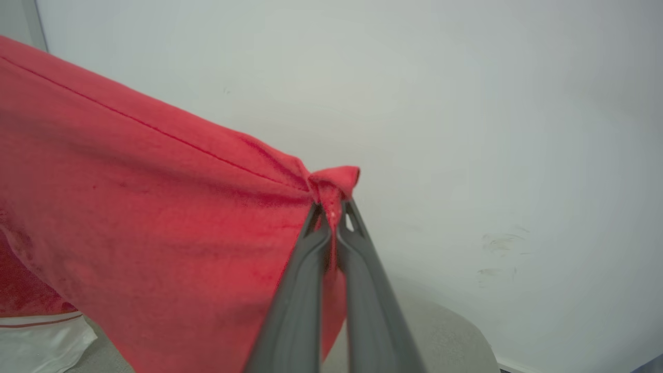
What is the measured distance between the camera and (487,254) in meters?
0.605

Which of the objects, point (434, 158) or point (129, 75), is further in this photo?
point (129, 75)

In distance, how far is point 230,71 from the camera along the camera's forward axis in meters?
0.592

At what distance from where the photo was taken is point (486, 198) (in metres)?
0.554

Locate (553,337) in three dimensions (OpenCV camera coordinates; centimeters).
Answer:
(59.9, 41.2, 64.6)

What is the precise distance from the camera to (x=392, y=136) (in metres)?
0.554

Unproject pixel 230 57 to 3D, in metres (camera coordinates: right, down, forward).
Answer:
(-0.231, -0.292, 0.579)

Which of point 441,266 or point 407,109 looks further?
point 441,266

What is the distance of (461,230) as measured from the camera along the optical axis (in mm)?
598

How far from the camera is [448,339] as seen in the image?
17.59 inches

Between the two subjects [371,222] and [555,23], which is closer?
[555,23]

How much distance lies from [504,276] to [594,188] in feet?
0.898

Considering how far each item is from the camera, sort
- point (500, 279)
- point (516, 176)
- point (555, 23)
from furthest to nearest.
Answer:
point (500, 279), point (516, 176), point (555, 23)

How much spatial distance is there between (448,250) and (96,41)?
108.8 centimetres

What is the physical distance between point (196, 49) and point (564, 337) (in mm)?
1194

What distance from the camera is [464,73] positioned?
473mm

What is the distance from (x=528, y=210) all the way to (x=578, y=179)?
0.106 meters

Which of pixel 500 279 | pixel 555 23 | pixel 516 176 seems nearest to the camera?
pixel 555 23

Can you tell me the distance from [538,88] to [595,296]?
1.742 ft

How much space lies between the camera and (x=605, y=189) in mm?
481

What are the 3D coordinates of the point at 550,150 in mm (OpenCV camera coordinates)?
(432, -66, 482)

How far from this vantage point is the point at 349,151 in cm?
59.4

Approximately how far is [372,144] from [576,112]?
382 millimetres
